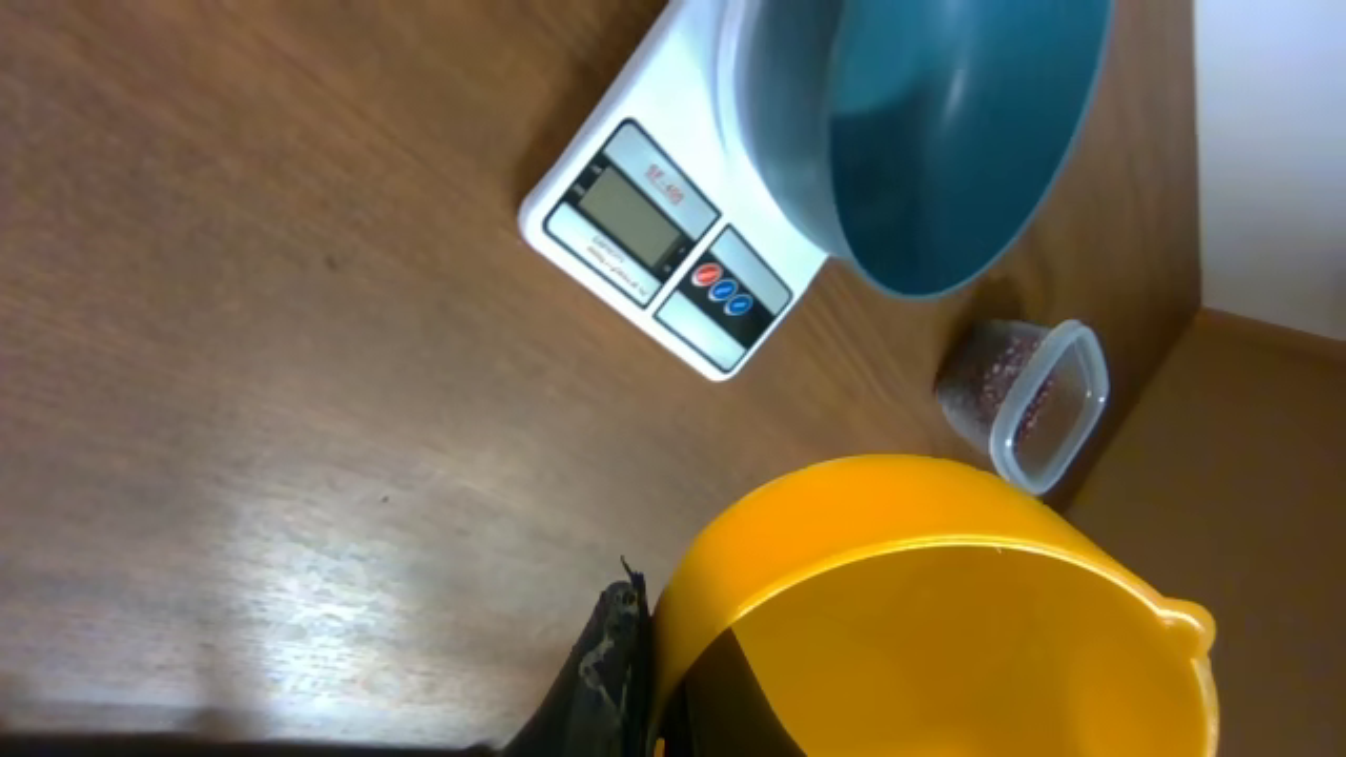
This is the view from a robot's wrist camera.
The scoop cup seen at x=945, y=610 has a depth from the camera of 9.3 cm.
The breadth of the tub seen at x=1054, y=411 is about 11.4 cm.
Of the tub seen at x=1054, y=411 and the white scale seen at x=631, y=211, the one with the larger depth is the tub.
